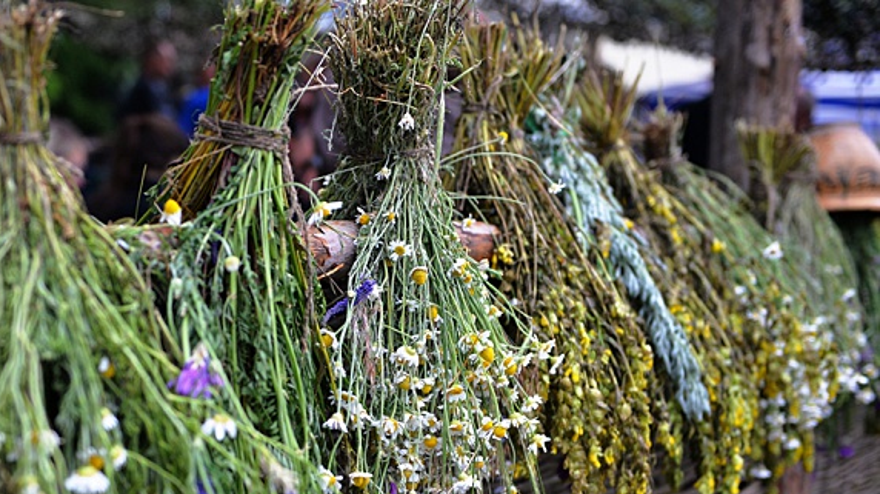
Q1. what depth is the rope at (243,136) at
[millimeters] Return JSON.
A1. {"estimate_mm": 928}

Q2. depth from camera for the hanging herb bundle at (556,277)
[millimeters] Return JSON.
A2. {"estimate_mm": 1138}

